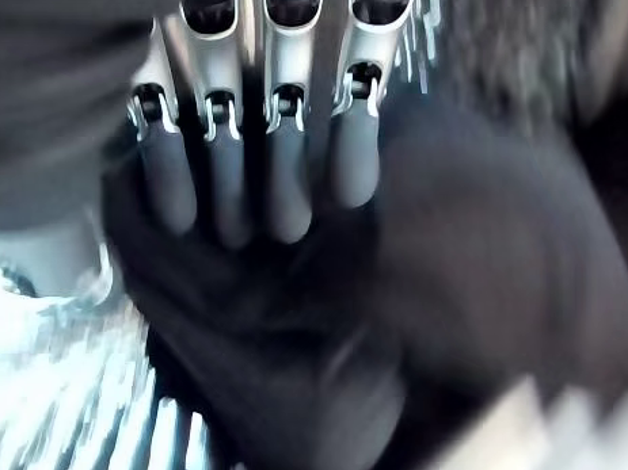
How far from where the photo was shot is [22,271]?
7.8cm

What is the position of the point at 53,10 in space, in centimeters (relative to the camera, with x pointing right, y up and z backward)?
(-2.6, 2.3, -4.0)

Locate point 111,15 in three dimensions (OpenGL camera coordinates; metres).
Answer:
(-0.023, 0.025, -0.045)

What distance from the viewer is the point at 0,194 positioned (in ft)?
0.186

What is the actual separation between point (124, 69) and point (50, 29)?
0.012 m

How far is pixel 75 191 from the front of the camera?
67 millimetres

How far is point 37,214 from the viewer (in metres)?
0.065

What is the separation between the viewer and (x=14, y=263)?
7.6cm

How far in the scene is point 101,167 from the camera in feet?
0.230

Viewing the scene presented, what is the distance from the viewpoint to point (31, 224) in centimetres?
6.6

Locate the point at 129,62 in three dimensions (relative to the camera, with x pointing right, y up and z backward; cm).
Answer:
(-2.4, 2.2, -5.2)

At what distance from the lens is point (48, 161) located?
5.6 centimetres

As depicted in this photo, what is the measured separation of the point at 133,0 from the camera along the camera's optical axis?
0.044 meters
